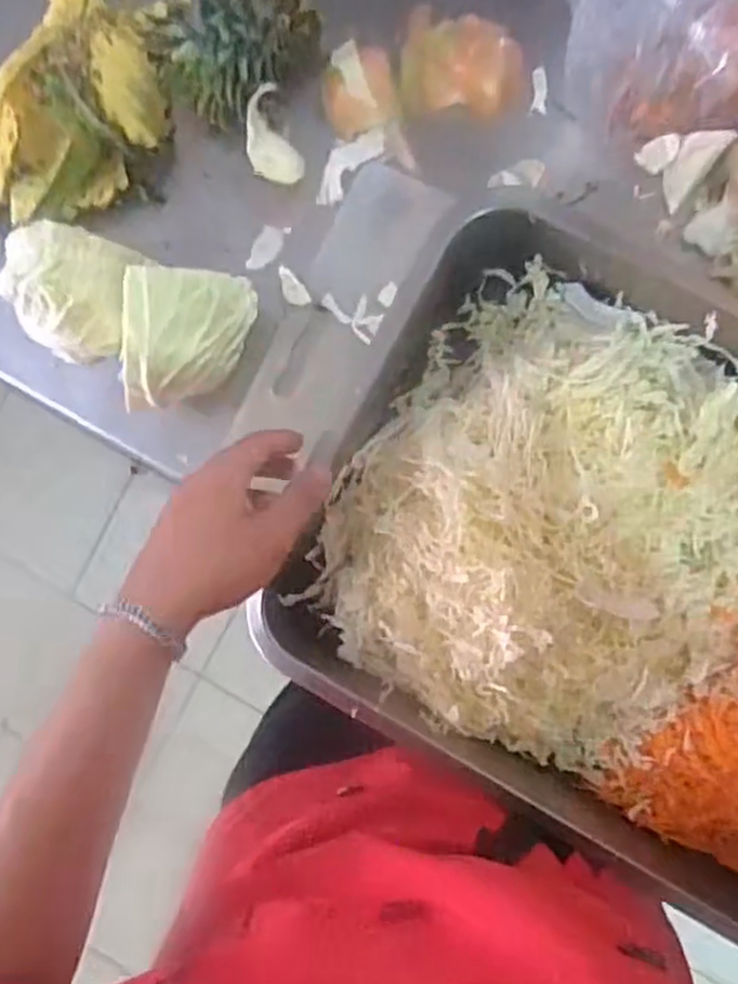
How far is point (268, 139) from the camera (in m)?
0.56
